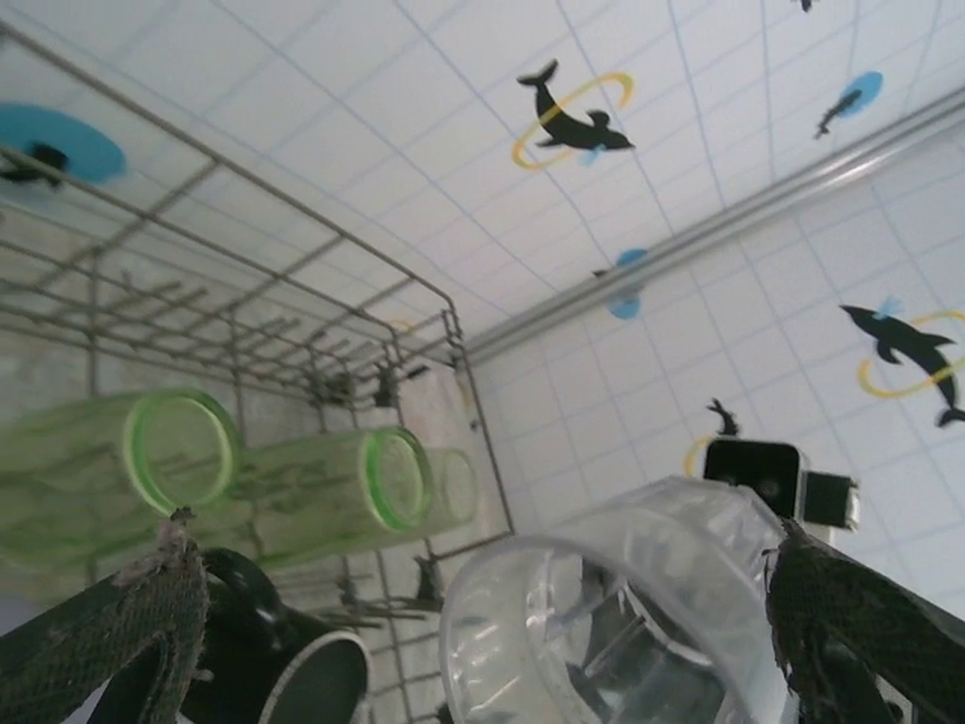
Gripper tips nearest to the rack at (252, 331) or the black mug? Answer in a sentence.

Out of the rack and the black mug, the TCP is closer to the black mug.

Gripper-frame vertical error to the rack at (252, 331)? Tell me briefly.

You'd move 0.130 m down.

